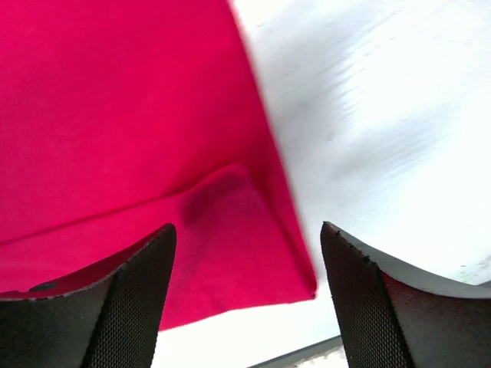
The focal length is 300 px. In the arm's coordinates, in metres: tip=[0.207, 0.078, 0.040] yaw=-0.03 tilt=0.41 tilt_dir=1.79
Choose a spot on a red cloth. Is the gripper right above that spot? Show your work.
Red cloth: pixel (135, 130)
Spot straight below the gripper: (254, 199)
Error right in the picture: about -0.065 m
Error up in the picture: about 0.037 m
Picture right, in the arm's axes = (cos(yaw), sin(yaw)) = (cos(-0.03), sin(-0.03)) = (1.000, -0.030)
Picture up, in the arm's axes = (-sin(yaw), cos(yaw)) = (0.030, 1.000)
Move = error right * picture right + error up * picture up = -0.065 * (1.000, -0.030) + 0.037 * (0.030, 1.000) = (-0.064, 0.039) m
New position = tip + move = (0.207, 0.078) + (-0.064, 0.039) = (0.143, 0.117) m
Distance to move = sqrt((-0.064)^2 + 0.039^2) = 0.075 m
Lined up (within 0.02 m)? 0.075 >= 0.02, so no
